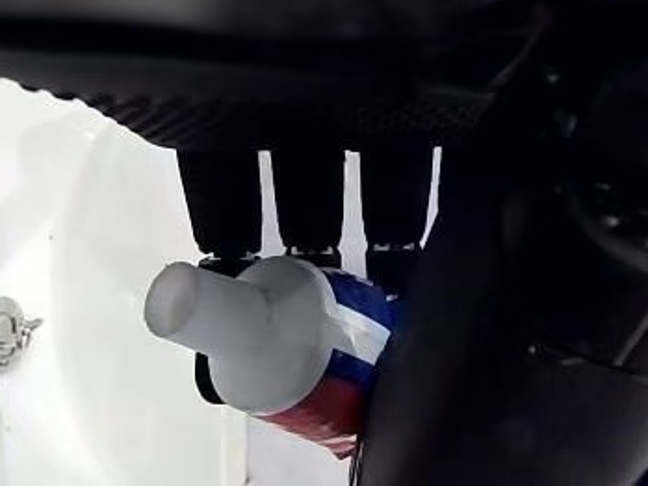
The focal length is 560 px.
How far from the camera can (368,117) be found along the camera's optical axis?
70mm

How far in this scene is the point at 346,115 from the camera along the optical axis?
70 millimetres

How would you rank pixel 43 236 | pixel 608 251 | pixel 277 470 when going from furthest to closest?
pixel 277 470 > pixel 43 236 > pixel 608 251

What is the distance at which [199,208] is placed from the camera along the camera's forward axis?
0.12 meters

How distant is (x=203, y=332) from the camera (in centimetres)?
9.6

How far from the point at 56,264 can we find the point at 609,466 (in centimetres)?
53.6

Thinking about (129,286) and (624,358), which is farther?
(129,286)

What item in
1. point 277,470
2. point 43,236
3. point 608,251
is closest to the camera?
point 608,251

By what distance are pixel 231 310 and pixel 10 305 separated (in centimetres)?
48.0

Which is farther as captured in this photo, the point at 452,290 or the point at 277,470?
the point at 277,470

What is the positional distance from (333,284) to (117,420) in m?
0.50

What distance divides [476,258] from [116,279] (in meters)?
0.52

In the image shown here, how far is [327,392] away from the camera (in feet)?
0.30

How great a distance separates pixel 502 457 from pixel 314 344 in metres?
0.04

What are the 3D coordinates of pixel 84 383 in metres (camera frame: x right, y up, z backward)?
(-0.216, -0.129, -0.532)

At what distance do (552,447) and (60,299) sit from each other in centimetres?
53.5

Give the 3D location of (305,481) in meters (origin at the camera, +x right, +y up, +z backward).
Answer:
(-0.024, -0.280, -0.641)

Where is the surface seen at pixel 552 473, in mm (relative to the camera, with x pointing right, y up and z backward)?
(28, -28, -63)

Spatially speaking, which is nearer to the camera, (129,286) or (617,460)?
(617,460)

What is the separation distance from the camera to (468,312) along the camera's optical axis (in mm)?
60

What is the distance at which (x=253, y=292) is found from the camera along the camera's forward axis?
104 millimetres

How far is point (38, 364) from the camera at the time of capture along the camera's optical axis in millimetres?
522

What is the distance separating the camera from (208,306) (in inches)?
3.81
